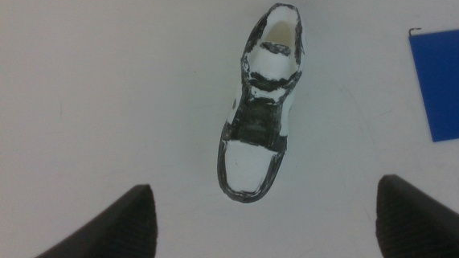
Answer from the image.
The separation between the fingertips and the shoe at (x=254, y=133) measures 15.5 centimetres.
